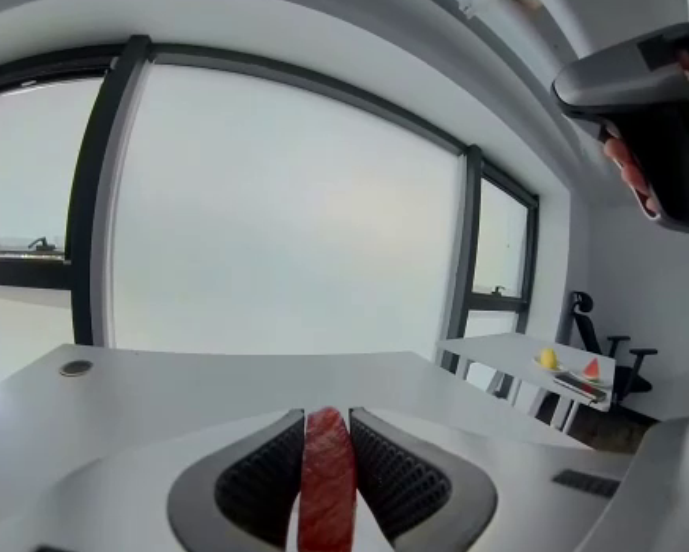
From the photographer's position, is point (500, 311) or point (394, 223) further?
point (500, 311)

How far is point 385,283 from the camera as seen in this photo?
1084 mm

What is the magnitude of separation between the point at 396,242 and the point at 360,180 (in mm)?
321

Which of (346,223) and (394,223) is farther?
(394,223)

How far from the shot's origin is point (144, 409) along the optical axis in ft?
0.772

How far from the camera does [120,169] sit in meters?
0.567

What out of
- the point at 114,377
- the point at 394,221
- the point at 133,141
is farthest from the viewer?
the point at 394,221

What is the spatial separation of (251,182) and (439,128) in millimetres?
949

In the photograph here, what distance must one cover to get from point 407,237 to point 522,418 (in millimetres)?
893

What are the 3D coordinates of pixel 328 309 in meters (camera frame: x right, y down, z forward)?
(-0.064, 0.139, 0.966)

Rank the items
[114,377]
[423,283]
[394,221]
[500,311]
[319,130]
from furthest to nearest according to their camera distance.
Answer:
[500,311] → [423,283] → [394,221] → [319,130] → [114,377]

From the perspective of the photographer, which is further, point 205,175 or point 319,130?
point 319,130

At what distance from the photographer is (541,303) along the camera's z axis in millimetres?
1495

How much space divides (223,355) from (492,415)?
54.4 cm

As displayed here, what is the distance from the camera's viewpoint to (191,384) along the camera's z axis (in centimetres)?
32.8

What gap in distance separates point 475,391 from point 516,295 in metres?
1.531

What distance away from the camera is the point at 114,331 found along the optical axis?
1.955 ft

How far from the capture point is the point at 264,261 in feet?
2.731

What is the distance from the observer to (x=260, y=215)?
0.813 m

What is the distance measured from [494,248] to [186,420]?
1.663 metres

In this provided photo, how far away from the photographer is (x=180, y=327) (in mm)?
711

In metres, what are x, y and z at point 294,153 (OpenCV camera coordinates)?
(-0.186, -0.469, 0.847)

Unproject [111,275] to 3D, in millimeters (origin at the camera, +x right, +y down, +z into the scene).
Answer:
(-768, -16, 584)
